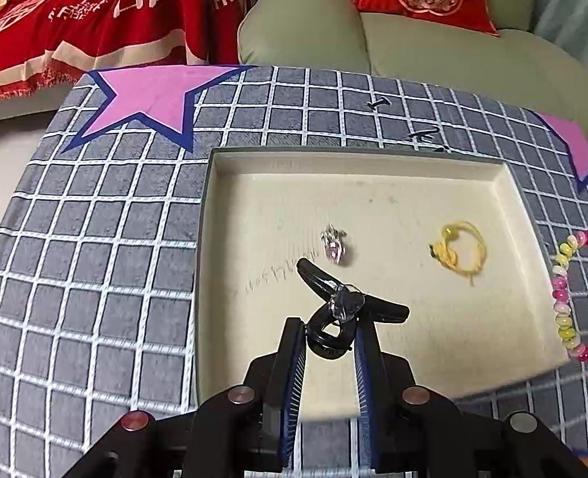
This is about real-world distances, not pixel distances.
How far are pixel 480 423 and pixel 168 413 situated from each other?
214mm

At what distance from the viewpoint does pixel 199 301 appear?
22.5 centimetres

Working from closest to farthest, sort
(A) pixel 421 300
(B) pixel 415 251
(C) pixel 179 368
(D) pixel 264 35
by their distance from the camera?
(C) pixel 179 368, (A) pixel 421 300, (B) pixel 415 251, (D) pixel 264 35

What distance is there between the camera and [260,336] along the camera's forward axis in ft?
0.793

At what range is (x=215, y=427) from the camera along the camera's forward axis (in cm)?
6.5

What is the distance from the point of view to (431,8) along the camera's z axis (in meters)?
0.707

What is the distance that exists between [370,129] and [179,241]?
22.2 cm

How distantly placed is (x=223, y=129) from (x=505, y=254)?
0.303m

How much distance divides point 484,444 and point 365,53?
0.672 meters

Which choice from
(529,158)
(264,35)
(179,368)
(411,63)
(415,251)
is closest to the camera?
(179,368)

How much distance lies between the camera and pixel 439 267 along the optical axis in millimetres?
276

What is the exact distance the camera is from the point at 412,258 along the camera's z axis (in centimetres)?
27.8

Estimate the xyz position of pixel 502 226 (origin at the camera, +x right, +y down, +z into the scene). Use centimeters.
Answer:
(20.6, -1.3, 30.5)

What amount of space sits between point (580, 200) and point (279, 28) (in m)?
0.560

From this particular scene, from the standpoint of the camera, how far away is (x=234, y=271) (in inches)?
10.39

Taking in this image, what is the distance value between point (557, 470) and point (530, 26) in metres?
1.391

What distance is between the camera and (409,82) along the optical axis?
40.6cm

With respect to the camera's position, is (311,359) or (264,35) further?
(264,35)

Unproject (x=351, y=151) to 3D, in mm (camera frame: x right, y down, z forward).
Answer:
(49, -76, 293)

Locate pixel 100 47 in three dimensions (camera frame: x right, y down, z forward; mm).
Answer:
(-491, -464, 673)

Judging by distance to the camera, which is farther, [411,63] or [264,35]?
[411,63]

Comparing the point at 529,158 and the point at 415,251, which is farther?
the point at 529,158

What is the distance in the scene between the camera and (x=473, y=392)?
0.223m
